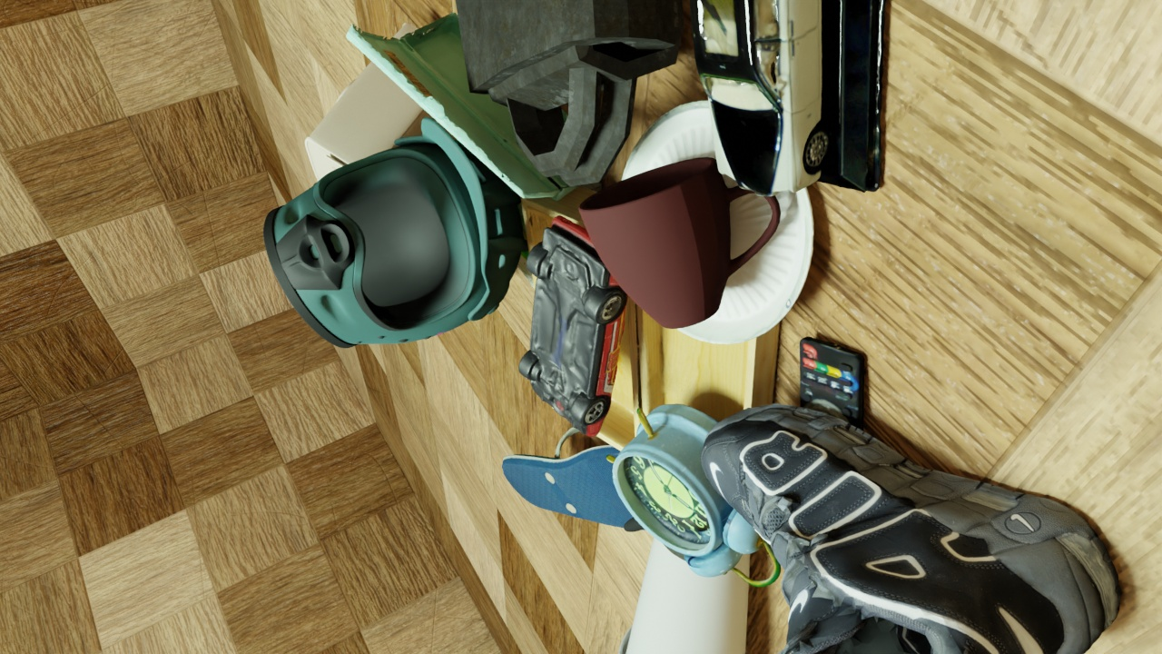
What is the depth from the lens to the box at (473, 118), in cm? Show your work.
Edge pixels: (355, 26), (545, 198)
Real size parallel to the image plane ≈ 20.0 cm
Apparent size = √((545 - 355)² + (198 - 26)²) = 256 px
Focal length ≈ 830 px
Depth = focal length · real size / apparent size = 830 · 20.0 / 256 = 64.8 cm
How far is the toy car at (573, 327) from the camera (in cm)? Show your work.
Edge pixels: (583, 228), (571, 424)
Real size parallel to the image plane ≈ 15.8 cm
Apparent size = √((583 - 571)² + (424 - 228)²) = 196 px
Depth = focal length · real size / apparent size = 830 · 15.8 / 196 = 66.9 cm
